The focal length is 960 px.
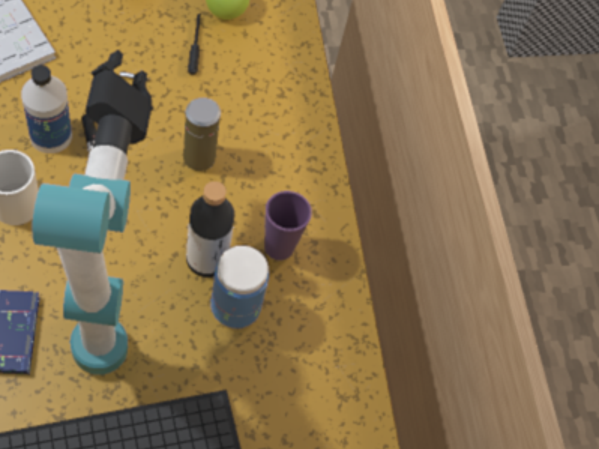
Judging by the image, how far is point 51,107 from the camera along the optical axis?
1.429 m

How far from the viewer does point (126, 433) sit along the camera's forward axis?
1.303 metres

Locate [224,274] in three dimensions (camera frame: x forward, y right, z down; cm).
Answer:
(131.8, -10.3, 6.8)

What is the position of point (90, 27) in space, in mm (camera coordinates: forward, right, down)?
(1664, -367, -348)

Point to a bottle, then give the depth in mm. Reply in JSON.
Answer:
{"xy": [47, 111], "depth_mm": 1430}

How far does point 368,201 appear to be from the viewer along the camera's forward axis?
6.354 ft

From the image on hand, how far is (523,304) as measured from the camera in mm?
1278

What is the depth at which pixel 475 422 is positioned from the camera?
1.419 metres

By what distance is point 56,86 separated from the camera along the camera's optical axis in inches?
56.23

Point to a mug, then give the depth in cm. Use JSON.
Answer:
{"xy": [8, 179], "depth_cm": 147.1}

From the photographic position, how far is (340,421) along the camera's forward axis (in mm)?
1375

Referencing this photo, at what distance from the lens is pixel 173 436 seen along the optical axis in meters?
1.311
